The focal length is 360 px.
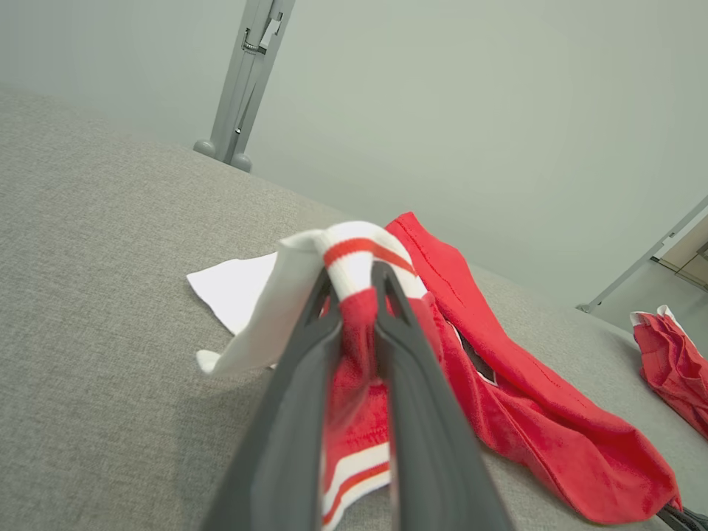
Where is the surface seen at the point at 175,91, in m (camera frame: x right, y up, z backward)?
(-0.303, 0.296, -0.586)

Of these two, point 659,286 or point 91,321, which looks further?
point 659,286

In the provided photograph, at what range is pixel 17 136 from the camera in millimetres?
262

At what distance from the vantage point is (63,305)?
0.586 feet

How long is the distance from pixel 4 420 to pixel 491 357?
10.90 inches

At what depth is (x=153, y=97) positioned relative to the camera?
59.0 cm

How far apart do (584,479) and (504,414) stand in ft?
0.251

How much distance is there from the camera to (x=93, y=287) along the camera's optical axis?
0.634 ft

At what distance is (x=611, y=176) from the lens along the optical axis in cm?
72.2

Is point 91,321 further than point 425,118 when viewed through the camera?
No

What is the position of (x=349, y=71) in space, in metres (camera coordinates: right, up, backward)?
(-0.007, 0.328, -0.593)

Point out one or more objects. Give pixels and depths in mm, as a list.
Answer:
- pale wall [499,110]: 640 mm
- metal post [245,80]: 589 mm

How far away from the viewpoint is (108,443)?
148mm

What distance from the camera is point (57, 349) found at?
16.3 centimetres

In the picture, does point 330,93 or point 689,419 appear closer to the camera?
point 689,419

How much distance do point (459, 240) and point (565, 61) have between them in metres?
0.377

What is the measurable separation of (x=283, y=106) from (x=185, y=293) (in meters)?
0.506

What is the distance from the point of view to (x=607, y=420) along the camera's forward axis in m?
0.262
